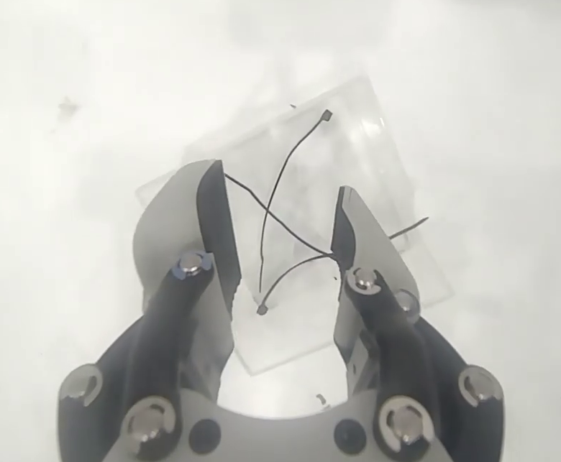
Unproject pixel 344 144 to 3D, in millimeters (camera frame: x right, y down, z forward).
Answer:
(30, -41, 159)

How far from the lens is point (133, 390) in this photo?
0.222 ft

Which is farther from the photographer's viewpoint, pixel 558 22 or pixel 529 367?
pixel 529 367

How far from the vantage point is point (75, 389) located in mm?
70

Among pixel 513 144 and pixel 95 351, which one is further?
pixel 95 351

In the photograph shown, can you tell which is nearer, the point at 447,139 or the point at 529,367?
the point at 447,139

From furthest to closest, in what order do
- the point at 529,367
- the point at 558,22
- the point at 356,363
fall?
1. the point at 529,367
2. the point at 558,22
3. the point at 356,363

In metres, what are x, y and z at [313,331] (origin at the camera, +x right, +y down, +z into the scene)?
(0.019, 0.056, 0.196)

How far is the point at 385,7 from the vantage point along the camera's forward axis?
0.138 metres

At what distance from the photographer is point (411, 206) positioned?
169 millimetres

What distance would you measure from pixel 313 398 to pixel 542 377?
5.37 inches

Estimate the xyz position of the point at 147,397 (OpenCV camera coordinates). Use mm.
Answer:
(-25, 31, 67)

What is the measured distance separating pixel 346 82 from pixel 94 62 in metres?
0.117

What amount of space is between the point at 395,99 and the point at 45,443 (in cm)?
30.6

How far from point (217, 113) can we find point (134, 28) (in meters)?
0.052

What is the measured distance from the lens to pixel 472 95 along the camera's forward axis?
0.149 m

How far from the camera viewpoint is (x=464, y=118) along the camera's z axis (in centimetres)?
15.3

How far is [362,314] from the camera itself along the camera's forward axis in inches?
2.92

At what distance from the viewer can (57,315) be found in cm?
19.9

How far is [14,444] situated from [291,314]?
0.723 ft

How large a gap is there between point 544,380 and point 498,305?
0.064 meters

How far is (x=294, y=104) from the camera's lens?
0.506ft

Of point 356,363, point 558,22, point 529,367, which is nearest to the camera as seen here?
point 356,363
